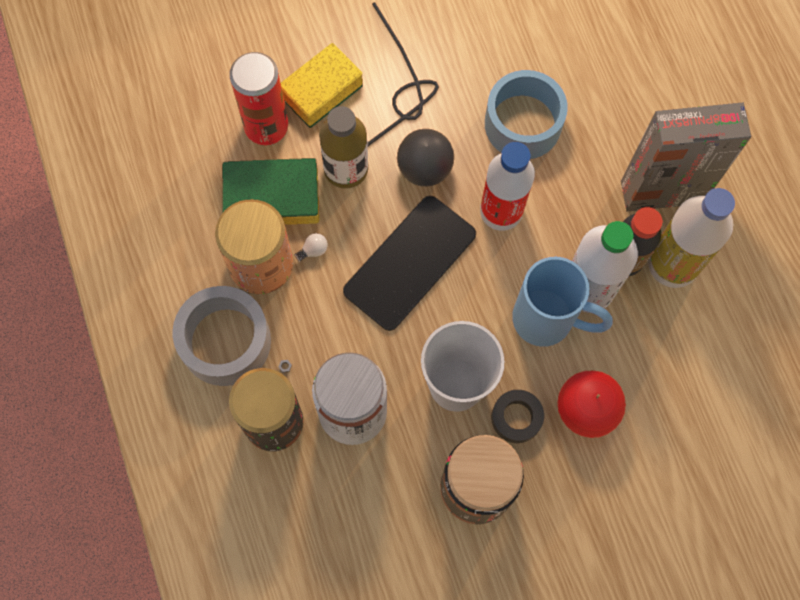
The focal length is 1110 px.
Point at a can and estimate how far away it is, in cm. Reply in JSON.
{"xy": [254, 246], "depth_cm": 116.7}
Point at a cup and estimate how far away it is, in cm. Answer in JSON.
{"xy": [461, 364], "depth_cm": 124.0}
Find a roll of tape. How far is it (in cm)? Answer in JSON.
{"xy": [533, 89], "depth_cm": 132.4}
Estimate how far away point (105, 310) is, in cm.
125.9
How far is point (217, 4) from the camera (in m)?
1.376
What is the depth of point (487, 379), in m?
1.195
